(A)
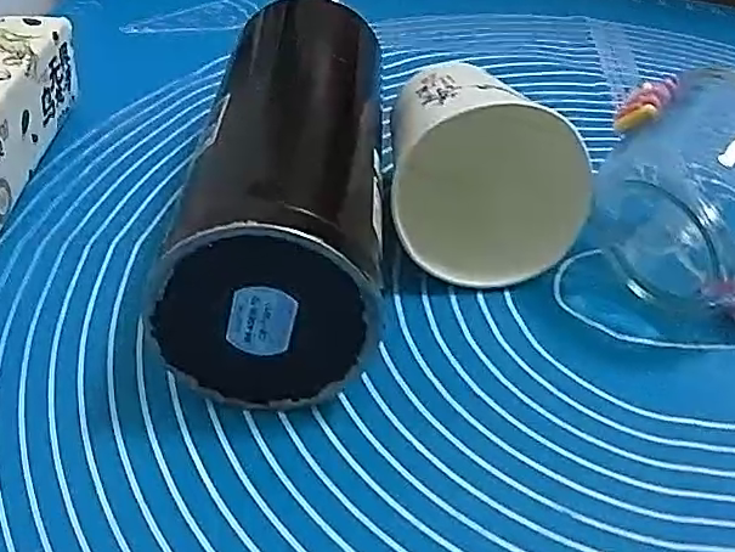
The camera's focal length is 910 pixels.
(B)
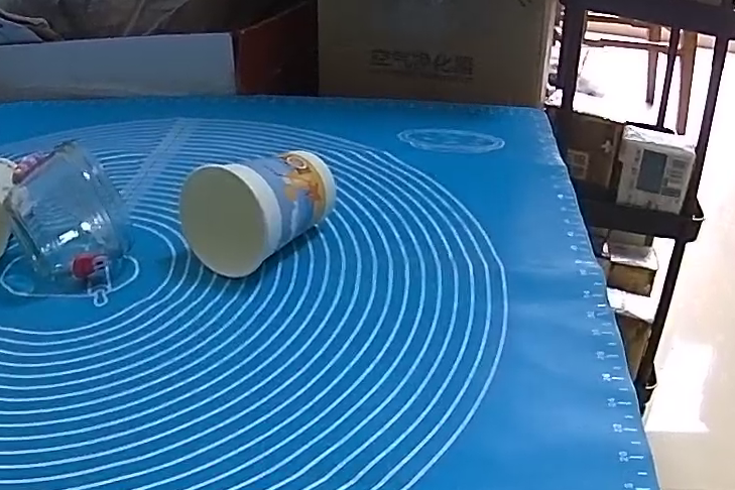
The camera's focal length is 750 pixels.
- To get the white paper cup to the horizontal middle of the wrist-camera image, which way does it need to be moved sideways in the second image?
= right
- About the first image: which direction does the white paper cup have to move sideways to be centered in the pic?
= left
